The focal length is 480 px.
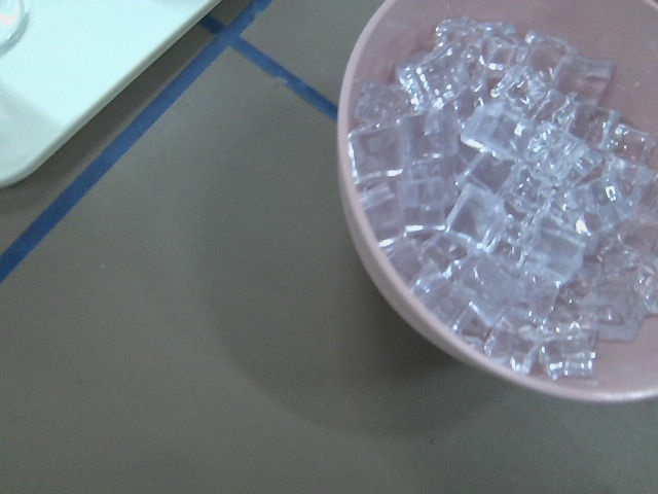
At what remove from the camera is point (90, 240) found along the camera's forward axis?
0.25 m

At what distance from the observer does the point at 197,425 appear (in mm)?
239

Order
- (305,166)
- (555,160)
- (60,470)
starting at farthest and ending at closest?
(305,166), (555,160), (60,470)

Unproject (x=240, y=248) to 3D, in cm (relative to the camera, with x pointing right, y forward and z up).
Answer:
(-4.9, 26.5, 0.1)

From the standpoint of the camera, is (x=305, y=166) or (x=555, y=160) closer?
(x=555, y=160)

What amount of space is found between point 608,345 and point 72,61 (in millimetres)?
316

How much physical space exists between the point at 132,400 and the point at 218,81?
0.18 m

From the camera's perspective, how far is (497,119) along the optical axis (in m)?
0.25

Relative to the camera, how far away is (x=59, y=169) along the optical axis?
0.25m

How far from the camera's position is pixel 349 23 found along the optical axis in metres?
0.32

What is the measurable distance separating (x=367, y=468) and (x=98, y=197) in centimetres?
20.2

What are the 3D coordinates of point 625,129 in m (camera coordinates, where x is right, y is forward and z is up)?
(0.170, 0.273, 0.069)

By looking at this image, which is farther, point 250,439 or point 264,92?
point 264,92

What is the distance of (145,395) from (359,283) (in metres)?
0.13

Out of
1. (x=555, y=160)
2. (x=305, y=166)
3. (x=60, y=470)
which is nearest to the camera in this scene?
(x=60, y=470)

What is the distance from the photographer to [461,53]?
0.818 ft

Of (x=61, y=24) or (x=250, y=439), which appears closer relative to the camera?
(x=250, y=439)

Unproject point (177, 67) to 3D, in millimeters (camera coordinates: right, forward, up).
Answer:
(-90, 282, 107)

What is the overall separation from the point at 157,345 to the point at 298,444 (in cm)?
8.8

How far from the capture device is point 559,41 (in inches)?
10.70

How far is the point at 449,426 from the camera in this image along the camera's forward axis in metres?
0.27

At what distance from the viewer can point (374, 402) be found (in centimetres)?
26.1

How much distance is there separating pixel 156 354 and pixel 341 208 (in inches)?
5.09
